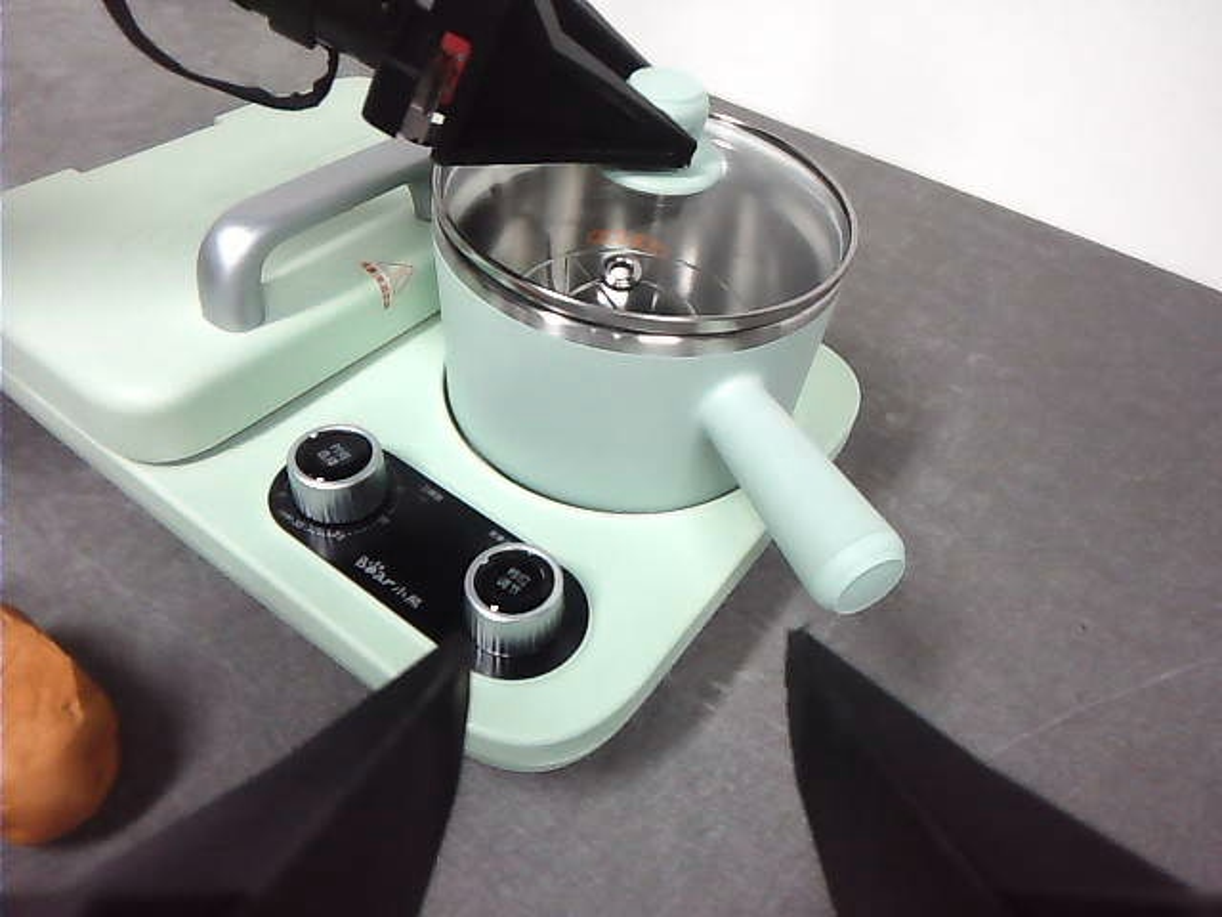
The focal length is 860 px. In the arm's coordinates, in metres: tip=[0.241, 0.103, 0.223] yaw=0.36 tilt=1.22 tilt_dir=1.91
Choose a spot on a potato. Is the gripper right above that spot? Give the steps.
Potato: pixel (62, 725)
Going straight down, the gripper lands: below the image
Gap right in the image: about -0.165 m
Gap up in the image: about 0.073 m
Image right, in the arm's axes = (cos(yaw), sin(yaw)) = (cos(0.36), sin(0.36)) = (0.936, 0.352)
Image up, in the arm's axes = (-sin(yaw), cos(yaw)) = (-0.352, 0.936)
Move = gap right * image right + gap up * image up = -0.165 * (0.936, 0.352) + 0.073 * (-0.352, 0.936) = (-0.180, 0.010) m
New position = tip + move = (0.241, 0.103) + (-0.180, 0.010) = (0.061, 0.113) m
Length of the move = sqrt((-0.180)^2 + 0.010^2) = 0.180 m
Lined up (within 0.02 m)? 0.180 >= 0.02, so no
